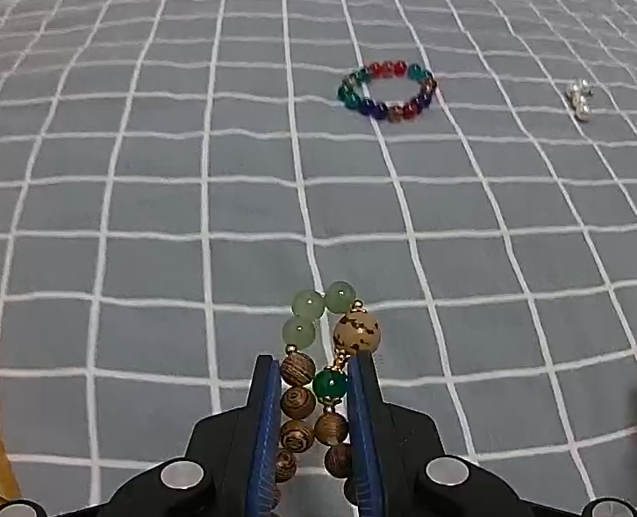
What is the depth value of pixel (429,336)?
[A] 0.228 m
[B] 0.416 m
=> A
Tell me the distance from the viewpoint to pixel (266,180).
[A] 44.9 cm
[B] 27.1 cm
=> B
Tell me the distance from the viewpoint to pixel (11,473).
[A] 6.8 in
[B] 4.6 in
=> A
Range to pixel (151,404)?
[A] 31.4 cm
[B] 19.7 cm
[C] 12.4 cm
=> B
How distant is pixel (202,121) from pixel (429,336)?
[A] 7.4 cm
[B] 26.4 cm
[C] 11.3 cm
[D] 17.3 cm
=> D
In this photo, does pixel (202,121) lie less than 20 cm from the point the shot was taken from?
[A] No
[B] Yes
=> A
